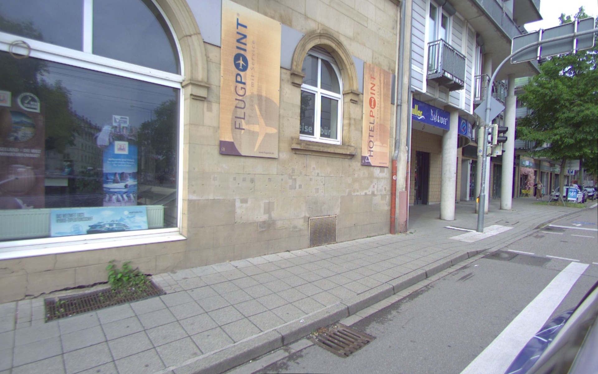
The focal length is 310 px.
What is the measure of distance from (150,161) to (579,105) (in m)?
26.4

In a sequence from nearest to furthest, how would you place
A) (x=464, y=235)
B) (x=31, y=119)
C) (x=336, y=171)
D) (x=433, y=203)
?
(x=31, y=119), (x=336, y=171), (x=464, y=235), (x=433, y=203)

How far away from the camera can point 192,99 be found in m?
4.29

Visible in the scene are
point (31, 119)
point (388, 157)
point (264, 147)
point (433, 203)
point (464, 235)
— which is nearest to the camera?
point (31, 119)

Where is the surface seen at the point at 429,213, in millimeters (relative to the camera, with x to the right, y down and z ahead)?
(5658, 1200, 13054)

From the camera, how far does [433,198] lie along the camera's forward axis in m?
18.4

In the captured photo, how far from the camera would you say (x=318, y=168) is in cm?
598

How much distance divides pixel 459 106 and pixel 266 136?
8855 millimetres

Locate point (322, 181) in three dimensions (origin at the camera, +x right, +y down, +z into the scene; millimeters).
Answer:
(542, -28, 6079)

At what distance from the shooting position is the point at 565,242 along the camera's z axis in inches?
302

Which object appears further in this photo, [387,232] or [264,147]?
[387,232]

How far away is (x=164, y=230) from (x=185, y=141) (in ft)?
4.04

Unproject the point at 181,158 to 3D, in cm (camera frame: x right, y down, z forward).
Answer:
(-164, -35, 447)

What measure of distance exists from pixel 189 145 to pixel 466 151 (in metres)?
21.5

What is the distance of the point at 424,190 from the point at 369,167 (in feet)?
42.1

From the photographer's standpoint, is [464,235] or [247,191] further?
[464,235]

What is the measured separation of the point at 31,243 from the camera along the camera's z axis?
11.2ft

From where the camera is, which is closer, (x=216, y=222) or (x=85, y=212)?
(x=85, y=212)

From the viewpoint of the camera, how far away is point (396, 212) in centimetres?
773

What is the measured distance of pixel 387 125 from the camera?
742cm

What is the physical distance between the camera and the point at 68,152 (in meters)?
3.58

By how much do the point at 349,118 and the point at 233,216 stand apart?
3312 millimetres

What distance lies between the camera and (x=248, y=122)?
491cm
